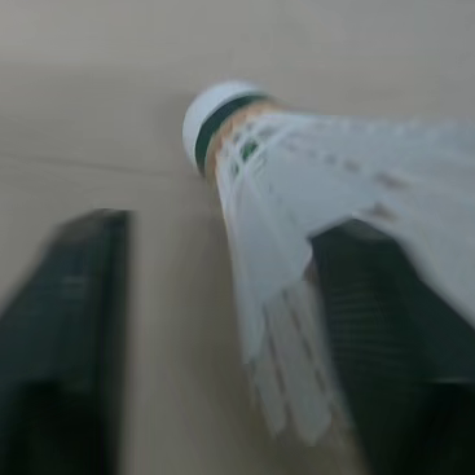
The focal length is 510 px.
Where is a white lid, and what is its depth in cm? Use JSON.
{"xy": [219, 93], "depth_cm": 13.0}
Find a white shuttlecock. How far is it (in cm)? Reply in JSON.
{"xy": [273, 158], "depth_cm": 10.5}
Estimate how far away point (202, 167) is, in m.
0.124
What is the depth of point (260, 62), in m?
0.162
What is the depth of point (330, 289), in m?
0.077
